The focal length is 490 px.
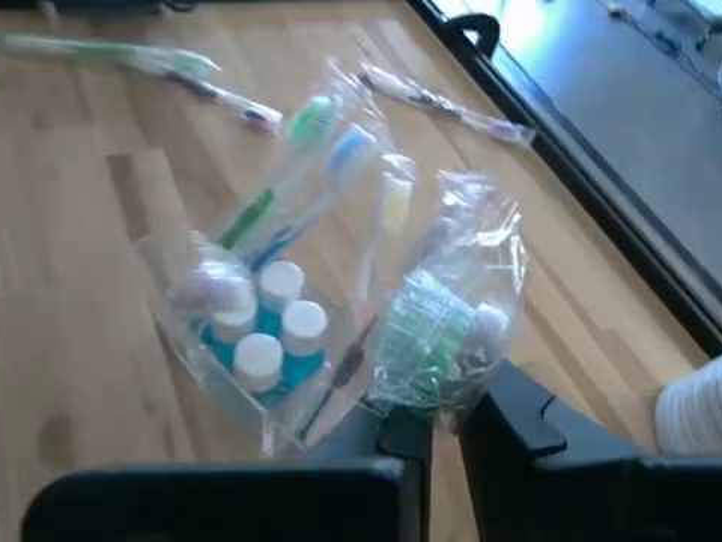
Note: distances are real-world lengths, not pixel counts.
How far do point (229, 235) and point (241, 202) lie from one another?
12.7cm

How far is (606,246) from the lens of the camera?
0.451 metres

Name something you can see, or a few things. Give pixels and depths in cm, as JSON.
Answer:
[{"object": "wrapped green toothbrush", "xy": [435, 339], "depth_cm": 8.4}]

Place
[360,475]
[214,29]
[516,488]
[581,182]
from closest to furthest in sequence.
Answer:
[360,475]
[516,488]
[581,182]
[214,29]

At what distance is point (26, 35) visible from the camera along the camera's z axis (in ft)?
1.555

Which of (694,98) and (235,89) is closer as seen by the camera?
(235,89)

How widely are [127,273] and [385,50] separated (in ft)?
1.295

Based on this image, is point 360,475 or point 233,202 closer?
point 360,475

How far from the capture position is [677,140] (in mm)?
2107

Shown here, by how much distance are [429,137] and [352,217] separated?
143mm

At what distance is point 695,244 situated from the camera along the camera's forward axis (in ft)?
5.684

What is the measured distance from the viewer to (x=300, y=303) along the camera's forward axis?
0.254 m

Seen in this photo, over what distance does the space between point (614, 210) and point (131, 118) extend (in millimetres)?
455

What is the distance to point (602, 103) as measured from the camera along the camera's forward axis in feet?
7.102

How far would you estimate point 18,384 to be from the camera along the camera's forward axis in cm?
30.1

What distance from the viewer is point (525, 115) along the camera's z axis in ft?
1.714

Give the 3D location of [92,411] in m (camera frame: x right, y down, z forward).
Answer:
(-0.158, 0.083, 0.299)

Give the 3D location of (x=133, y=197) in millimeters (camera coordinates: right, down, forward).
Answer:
(-176, -57, 392)
